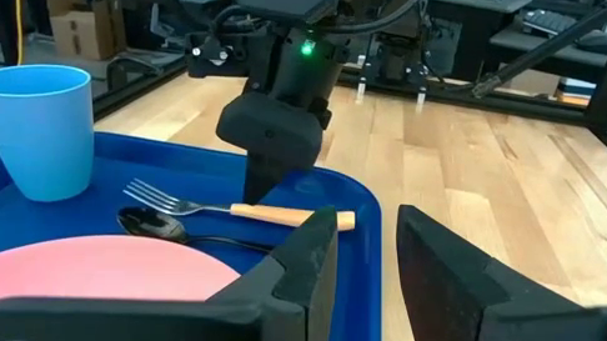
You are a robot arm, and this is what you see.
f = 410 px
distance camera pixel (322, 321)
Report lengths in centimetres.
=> 8.1cm
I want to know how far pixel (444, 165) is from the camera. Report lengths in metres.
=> 0.521m
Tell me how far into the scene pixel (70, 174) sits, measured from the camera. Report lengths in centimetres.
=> 36.2cm
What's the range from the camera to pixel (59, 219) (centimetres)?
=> 35.1cm
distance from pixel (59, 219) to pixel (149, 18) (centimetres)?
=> 308.5cm
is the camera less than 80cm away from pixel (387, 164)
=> yes
